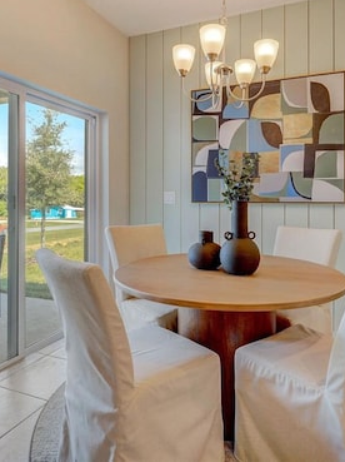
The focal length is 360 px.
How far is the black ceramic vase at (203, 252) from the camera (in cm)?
189.8
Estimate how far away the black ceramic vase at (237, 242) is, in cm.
177.2
